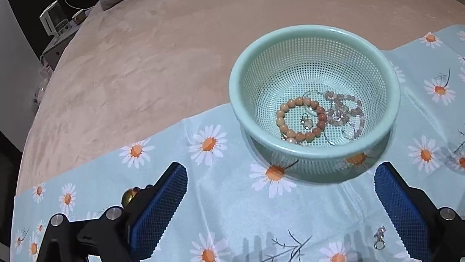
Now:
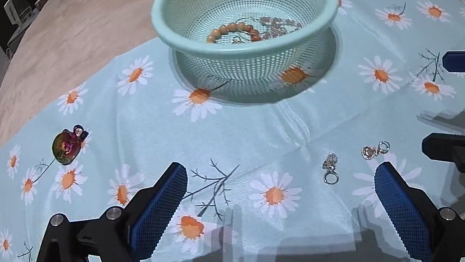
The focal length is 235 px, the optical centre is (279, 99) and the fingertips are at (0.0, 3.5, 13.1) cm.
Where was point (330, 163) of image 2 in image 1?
[380, 233]
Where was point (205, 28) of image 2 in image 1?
[272, 100]
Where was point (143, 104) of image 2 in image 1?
[222, 176]
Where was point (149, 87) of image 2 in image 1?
[225, 160]
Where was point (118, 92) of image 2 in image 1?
[192, 158]
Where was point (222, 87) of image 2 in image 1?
[294, 165]
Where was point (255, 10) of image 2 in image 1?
[318, 80]
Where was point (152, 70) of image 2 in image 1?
[226, 142]
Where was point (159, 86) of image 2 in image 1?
[235, 160]
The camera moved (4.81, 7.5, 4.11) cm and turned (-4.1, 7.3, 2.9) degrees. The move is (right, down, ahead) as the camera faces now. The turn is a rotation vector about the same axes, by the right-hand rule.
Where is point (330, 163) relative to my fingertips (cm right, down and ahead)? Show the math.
Match in image 1: (380, 233)
Lens distortion: too large to triangulate
Depth by eye ≈ 20.0 cm
Right of the camera ≈ 4.5 cm
Down from the camera ≈ 5.7 cm
From the fingertips = (right, down, depth) - fingertips = (4.5, 5.7, 20.0) - (0.0, 3.5, 13.1) = (4.5, 2.2, 6.9) cm
Between the fingers? no
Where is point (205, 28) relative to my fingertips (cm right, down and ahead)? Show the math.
Match in image 1: (272, 100)
Lens distortion: too large to triangulate
Depth by eye ≈ 30.8 cm
Right of the camera ≈ -10.5 cm
Down from the camera ≈ -10.0 cm
From the fingertips = (right, down, depth) - fingertips = (-10.5, -10.0, 30.8) - (0.0, 3.5, 13.1) = (-10.5, -13.5, 17.7) cm
Between the fingers? no
